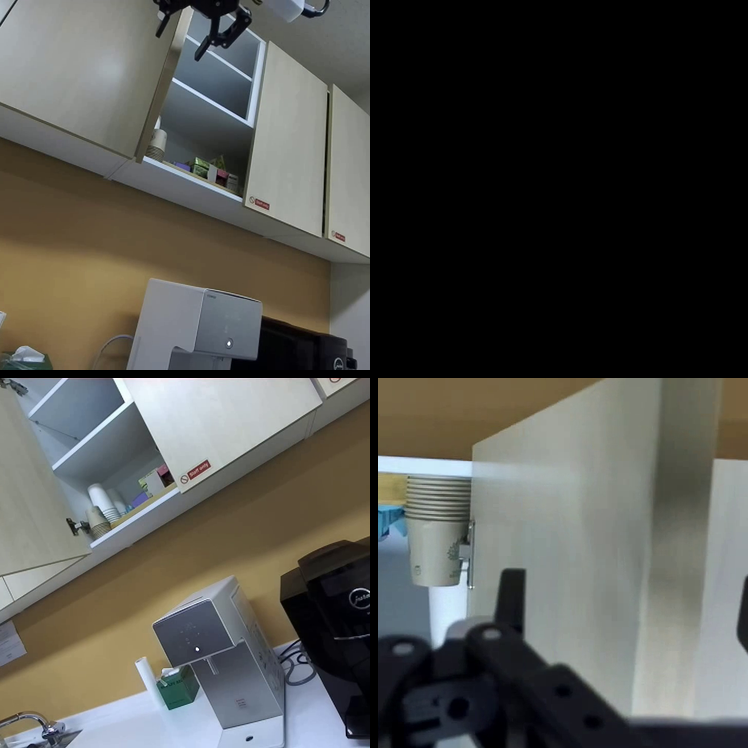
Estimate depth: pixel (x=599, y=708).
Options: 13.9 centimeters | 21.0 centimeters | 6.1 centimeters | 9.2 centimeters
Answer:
9.2 centimeters
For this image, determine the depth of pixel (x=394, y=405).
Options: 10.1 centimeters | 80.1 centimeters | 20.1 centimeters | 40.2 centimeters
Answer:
80.1 centimeters
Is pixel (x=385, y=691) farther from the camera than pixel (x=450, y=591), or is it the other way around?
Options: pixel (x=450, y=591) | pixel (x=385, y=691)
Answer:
pixel (x=450, y=591)
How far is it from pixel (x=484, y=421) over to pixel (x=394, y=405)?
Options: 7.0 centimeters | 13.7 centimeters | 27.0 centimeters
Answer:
13.7 centimeters
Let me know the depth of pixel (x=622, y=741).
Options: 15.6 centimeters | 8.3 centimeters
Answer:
8.3 centimeters
